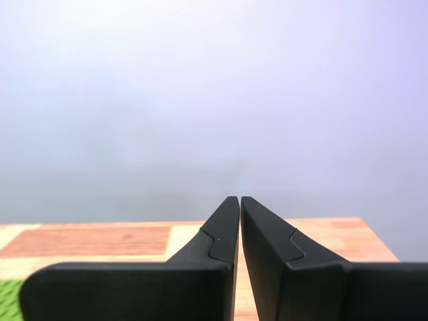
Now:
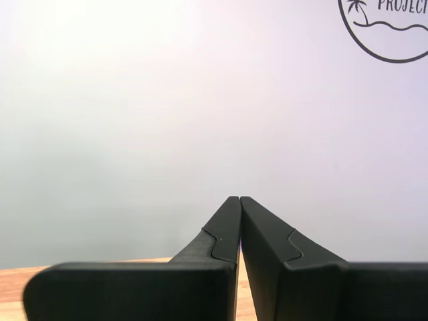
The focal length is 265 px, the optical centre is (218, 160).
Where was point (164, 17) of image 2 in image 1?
out of view
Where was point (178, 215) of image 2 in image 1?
[232, 170]
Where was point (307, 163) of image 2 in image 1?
[378, 116]
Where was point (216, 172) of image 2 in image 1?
[272, 127]
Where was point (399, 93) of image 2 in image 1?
out of view
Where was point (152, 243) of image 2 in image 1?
[206, 196]
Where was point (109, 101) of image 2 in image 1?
[160, 52]
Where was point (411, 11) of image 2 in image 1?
out of view
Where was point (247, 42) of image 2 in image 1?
out of view
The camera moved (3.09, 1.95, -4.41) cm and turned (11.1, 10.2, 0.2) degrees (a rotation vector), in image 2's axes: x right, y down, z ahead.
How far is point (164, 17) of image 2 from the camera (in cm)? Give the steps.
In image 1: out of view, so can't triangulate
Depth by eye ≈ 89.5 cm
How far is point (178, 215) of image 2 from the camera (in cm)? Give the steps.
In image 1: (232, 170)
Lens distortion: small
With the camera's turn undone = (232, 170) rotated by (-11.1, -10.2, -0.2) degrees = (184, 223)
Shift in y = 223 − 215 = 8 px, too small to triangulate
Depth by eye ≈ 104.6 cm
